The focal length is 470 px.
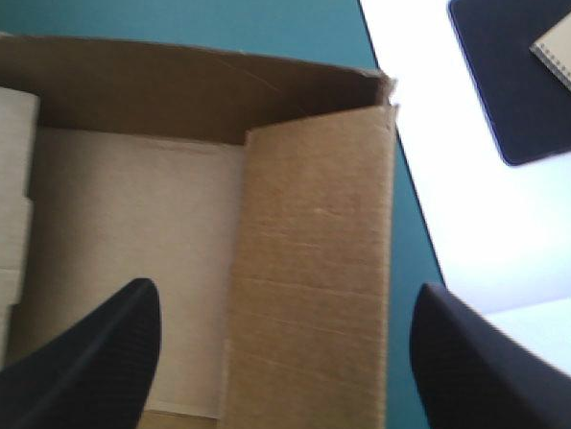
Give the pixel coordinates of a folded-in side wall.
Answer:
(311,270)

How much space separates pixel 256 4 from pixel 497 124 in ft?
0.823

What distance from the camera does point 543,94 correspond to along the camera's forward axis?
0.449 meters

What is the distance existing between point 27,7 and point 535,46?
1.484 feet

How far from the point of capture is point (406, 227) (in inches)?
12.19

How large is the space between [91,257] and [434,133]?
317mm

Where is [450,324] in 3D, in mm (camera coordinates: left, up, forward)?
(-34, -23, 99)

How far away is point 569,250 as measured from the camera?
0.426 metres

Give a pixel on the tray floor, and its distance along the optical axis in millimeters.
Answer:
(130, 241), 313 millimeters

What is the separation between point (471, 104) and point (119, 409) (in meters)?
0.434

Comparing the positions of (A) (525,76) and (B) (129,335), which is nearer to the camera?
(B) (129,335)

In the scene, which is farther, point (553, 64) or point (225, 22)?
point (553, 64)

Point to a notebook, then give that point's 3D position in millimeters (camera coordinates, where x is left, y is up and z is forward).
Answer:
[565,49], at (-270, 160, 457)

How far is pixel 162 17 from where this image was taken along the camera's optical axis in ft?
1.161

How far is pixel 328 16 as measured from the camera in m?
0.349

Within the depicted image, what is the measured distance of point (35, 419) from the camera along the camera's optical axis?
65mm

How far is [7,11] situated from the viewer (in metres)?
0.362

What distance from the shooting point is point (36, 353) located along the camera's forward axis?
0.084 m

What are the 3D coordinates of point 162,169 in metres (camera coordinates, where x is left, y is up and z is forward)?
(0.083, 0.031, 0.320)

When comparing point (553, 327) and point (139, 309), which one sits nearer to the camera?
point (139, 309)
